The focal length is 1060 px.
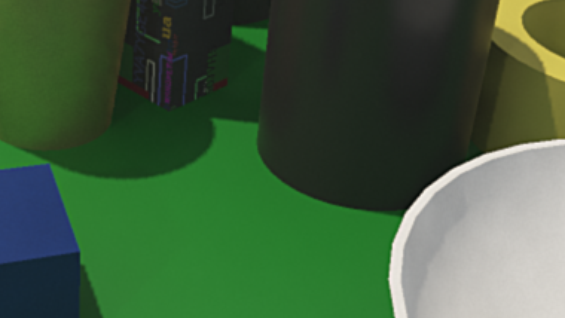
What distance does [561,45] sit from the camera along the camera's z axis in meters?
0.493

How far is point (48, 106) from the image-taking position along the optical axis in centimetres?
40.5

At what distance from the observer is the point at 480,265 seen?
1.114ft

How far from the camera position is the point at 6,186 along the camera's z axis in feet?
1.088

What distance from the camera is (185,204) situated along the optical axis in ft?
1.307
